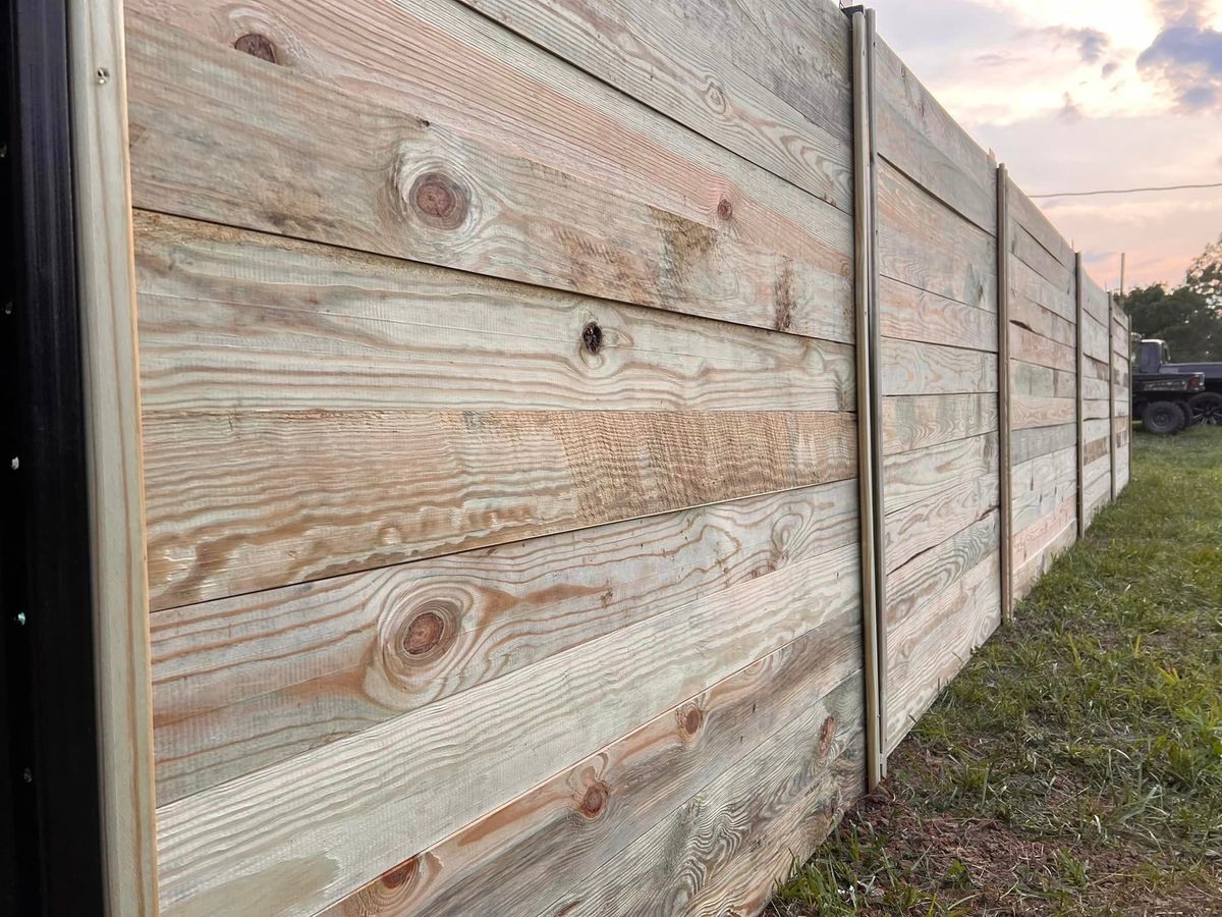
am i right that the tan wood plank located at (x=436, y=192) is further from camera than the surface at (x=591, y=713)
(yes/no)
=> No.
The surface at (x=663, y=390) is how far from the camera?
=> Roughly 7.6 feet.
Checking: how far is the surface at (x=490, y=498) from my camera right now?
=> Roughly 6.1 feet.
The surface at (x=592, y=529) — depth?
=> Roughly 6.9 feet.
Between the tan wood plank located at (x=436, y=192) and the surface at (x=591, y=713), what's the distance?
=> Roughly 3.1 feet.
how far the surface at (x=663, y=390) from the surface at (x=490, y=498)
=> Roughly 1.9 feet.
